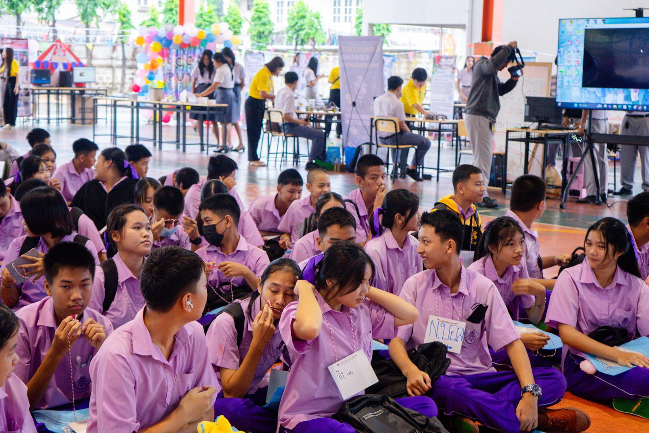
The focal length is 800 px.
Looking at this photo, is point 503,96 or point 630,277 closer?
point 630,277

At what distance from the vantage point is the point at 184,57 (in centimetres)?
1620

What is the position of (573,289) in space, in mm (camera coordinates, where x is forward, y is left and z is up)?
(3607, -1112, -328)

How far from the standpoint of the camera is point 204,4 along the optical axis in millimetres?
36855

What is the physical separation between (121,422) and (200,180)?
3.53 meters

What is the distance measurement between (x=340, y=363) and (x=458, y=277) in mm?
817

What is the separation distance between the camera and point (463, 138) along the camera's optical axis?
15768 millimetres

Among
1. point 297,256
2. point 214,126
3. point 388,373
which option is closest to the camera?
point 388,373

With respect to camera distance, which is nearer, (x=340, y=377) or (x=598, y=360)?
(x=340, y=377)

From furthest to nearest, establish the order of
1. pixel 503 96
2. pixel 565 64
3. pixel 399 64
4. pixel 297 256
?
pixel 399 64, pixel 503 96, pixel 565 64, pixel 297 256

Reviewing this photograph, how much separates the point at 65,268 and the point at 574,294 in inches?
86.8

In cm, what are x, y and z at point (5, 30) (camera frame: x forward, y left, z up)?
(2164, 868, 505)

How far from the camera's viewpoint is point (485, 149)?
9.25 m

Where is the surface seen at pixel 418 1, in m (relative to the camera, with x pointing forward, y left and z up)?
(15.16, -1.75, 4.01)

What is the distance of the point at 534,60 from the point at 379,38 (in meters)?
3.04

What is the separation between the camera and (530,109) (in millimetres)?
9579

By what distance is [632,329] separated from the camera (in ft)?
12.0

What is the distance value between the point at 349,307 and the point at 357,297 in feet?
0.32

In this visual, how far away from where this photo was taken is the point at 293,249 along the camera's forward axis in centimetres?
420

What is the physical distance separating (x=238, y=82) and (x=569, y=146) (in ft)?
20.2

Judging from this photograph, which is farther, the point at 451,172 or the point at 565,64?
the point at 451,172

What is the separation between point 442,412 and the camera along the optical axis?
10.4 feet

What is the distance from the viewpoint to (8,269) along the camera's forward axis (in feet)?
11.0
